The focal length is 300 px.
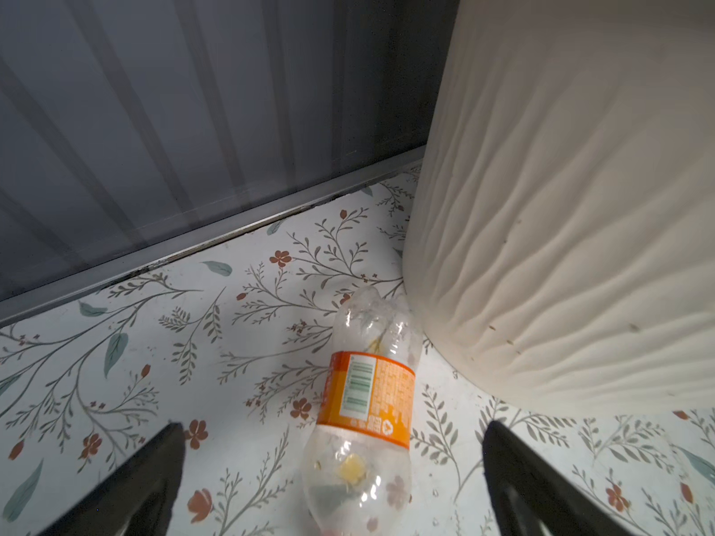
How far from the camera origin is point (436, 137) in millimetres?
170

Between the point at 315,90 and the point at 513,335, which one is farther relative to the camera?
the point at 315,90

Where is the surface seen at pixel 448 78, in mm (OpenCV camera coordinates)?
(43, -86, 150)

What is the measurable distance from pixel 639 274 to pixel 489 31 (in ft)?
0.294

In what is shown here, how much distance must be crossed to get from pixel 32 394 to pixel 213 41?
0.901 ft

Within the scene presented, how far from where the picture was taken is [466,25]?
125 mm

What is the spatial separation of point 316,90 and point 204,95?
3.86 inches

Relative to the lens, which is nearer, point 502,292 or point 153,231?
point 502,292

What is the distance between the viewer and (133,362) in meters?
0.220

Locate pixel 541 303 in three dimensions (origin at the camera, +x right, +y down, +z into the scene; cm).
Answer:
(7.9, 1.5, 13.7)

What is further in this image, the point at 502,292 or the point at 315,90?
the point at 315,90

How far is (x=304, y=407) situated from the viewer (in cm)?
21.8

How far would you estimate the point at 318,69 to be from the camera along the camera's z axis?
0.262m

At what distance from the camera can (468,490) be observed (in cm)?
20.4

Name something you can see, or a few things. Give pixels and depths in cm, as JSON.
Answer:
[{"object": "orange-label bottle", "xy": [366, 399], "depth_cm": 16.9}]

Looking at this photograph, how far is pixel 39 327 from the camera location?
0.739 ft

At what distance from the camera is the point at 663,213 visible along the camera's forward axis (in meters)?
0.087

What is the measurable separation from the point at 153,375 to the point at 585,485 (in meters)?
0.312
